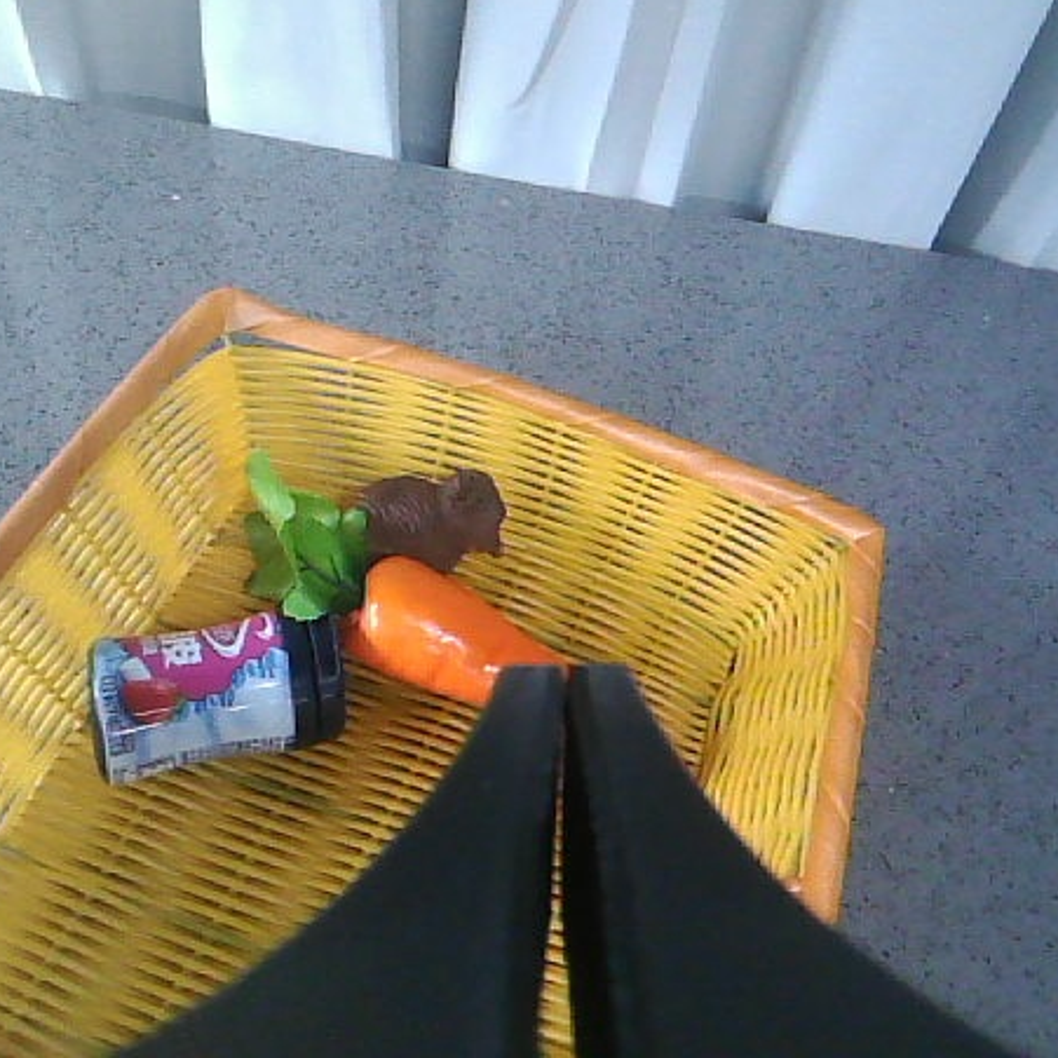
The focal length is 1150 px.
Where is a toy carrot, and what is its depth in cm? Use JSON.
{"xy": [437, 629], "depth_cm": 40.0}
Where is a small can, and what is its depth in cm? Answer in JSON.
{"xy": [205, 695], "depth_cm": 37.5}
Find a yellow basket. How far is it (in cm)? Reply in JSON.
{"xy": [521, 411], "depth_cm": 45.7}
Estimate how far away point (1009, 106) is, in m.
0.615
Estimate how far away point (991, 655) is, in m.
0.503
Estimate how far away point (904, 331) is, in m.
0.623
